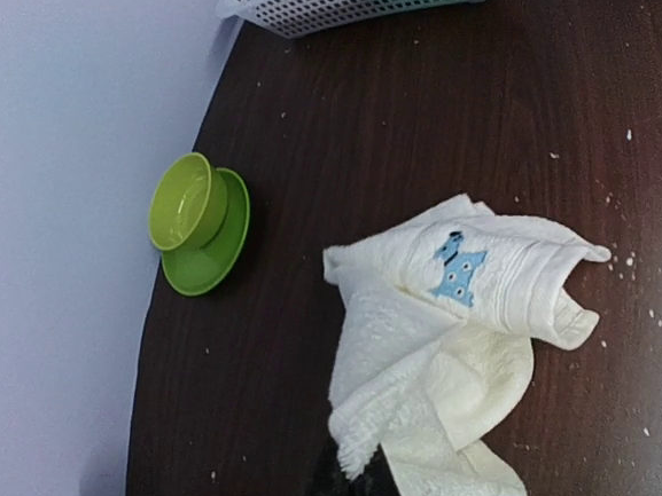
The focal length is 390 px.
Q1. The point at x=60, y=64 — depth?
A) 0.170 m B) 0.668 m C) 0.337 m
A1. C) 0.337 m

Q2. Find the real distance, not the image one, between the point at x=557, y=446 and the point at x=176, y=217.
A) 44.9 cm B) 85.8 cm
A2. A) 44.9 cm

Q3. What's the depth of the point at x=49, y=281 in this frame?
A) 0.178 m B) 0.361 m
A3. B) 0.361 m

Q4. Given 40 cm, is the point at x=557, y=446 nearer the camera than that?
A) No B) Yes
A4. B) Yes

